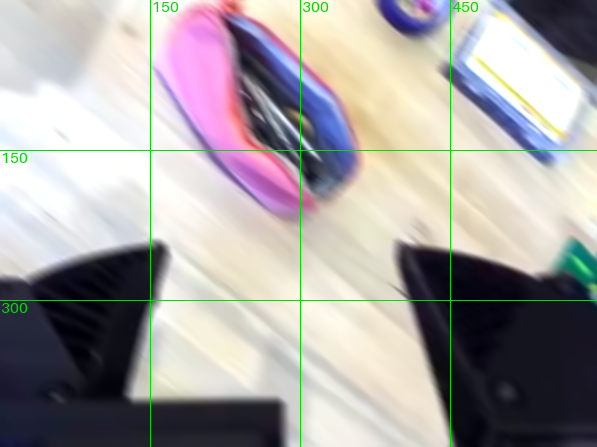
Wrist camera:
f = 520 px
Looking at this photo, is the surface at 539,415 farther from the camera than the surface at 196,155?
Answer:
No.
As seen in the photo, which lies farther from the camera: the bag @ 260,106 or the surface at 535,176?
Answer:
The more distant is the surface at 535,176.
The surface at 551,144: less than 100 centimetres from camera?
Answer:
Yes.
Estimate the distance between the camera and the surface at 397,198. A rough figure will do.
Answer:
It's about 59 centimetres away.
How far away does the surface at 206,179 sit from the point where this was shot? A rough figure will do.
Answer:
That's 51 centimetres.
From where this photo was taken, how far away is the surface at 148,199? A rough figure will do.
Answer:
Somewhere near 49 centimetres.
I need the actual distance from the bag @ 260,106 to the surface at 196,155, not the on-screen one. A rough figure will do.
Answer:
My estimate is 8 centimetres.
